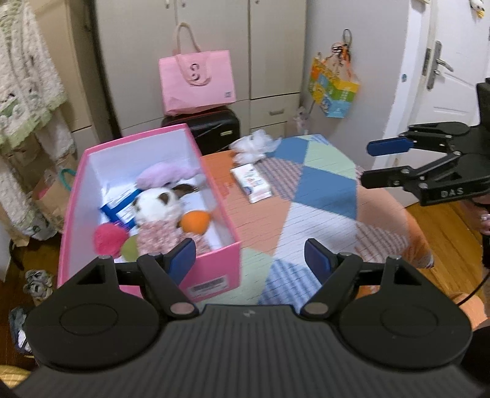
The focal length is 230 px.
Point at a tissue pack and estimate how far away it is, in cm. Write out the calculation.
Pixel: (253, 184)
Opposite edges: (241, 188), (262, 176)
Span in pixels = sqrt((262 - 241)**2 + (188 - 176)**2) = 24 px
Real span ~ 4.7 cm
Distance from the camera = focal length * real span / span in pixels = 230 * 4.7 / 24 = 45.0 cm
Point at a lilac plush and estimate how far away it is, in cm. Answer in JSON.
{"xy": [162, 176], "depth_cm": 34.0}
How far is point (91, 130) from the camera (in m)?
1.010
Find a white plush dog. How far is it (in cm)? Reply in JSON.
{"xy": [156, 204], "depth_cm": 31.4}
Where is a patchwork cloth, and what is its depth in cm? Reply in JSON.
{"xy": [322, 214], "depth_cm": 39.5}
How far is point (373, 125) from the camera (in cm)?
86.1
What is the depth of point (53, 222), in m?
0.808
